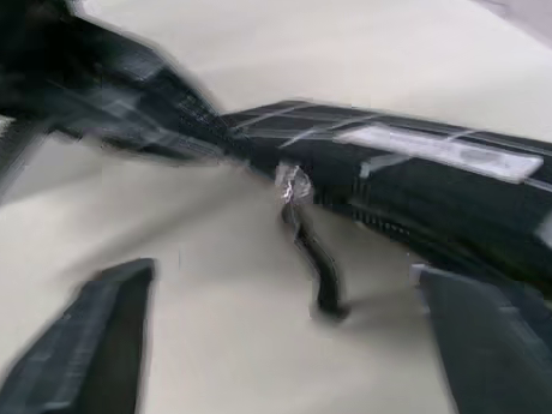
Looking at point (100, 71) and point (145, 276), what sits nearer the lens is point (145, 276).
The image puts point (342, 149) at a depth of 15 cm.
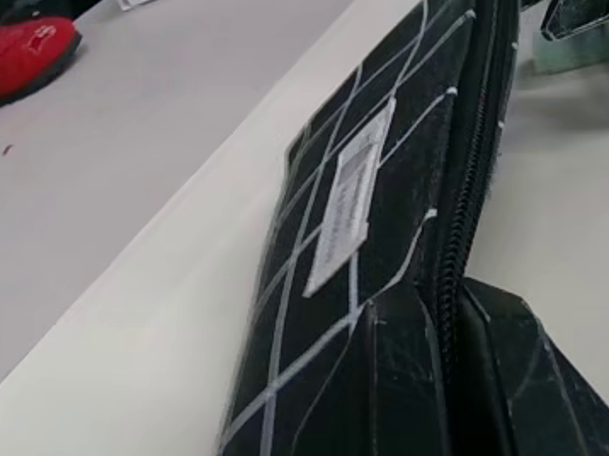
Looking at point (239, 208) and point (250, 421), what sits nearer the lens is point (250, 421).
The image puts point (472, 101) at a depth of 13 cm.
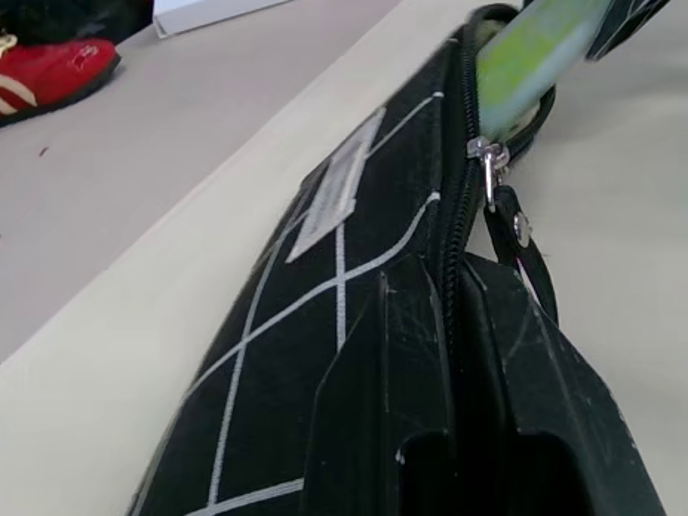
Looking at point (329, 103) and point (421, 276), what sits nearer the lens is point (421, 276).
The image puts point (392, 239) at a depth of 12 cm.
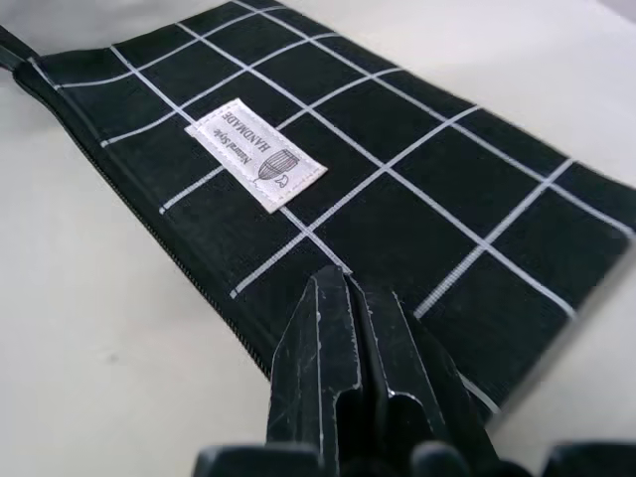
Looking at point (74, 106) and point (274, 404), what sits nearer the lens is point (274, 404).
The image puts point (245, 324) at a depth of 11 cm.
